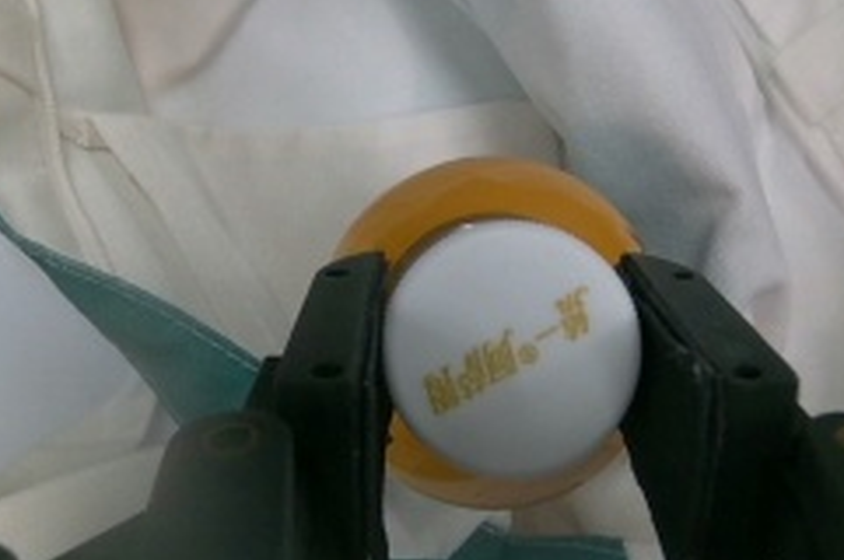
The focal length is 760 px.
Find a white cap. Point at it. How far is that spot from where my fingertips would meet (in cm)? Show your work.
Where the fingertips would meet: pixel (493, 309), depth ~ 11.2 cm
White cap: pixel (513, 327), depth ~ 8.8 cm
Ahead = object depth - fingertip depth = 8.8 - 11.2 = -2.4 cm
Right of the fingertips ~ 0.0 cm
Down from the fingertips ~ 0.1 cm
Distance = sqrt(ahead**2 + right**2 + down**2) = sqrt((-2.4)**2 + 0.0**2 + 0.1**2) = 2.4 cm
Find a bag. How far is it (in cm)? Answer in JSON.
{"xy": [236, 29], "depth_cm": 25.1}
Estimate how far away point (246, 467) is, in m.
0.07
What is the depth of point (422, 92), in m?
0.25
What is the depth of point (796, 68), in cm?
21.5
